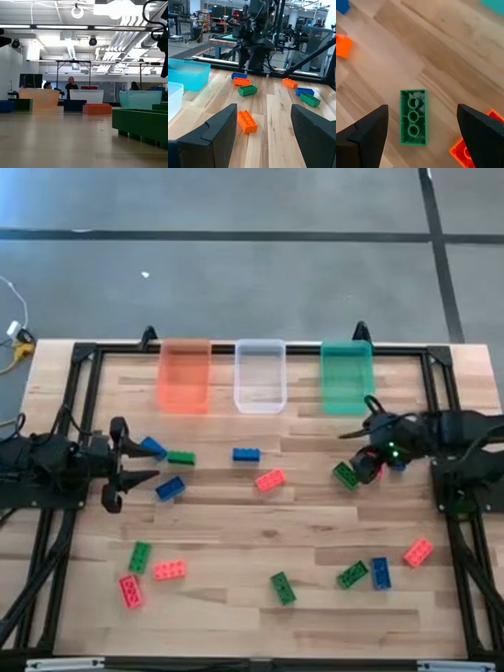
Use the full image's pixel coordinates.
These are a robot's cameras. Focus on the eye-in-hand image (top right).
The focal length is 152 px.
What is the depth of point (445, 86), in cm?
19.4
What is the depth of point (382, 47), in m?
0.23
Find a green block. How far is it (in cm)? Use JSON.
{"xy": [413, 117], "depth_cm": 19.2}
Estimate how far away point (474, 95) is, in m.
0.18
